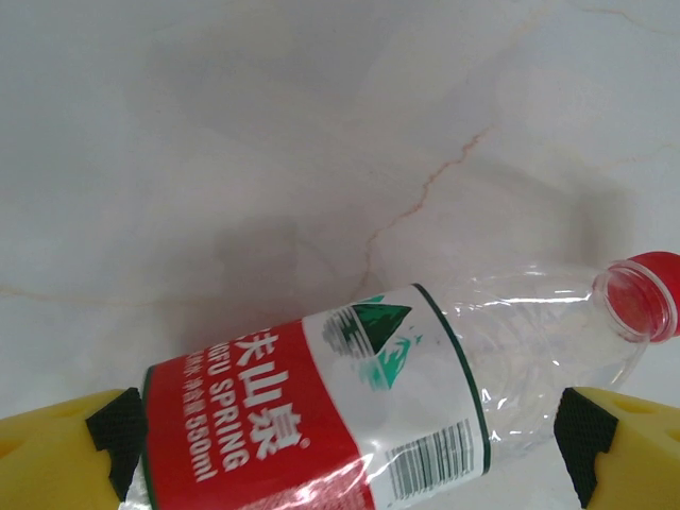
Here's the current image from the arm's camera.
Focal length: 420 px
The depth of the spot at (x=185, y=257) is 6.2 in.
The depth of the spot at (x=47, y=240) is 5.8 in.
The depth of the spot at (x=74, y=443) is 2.9 in.
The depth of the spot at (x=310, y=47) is 6.4 in.
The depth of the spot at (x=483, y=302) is 7.1 in.
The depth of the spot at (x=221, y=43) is 6.2 in.
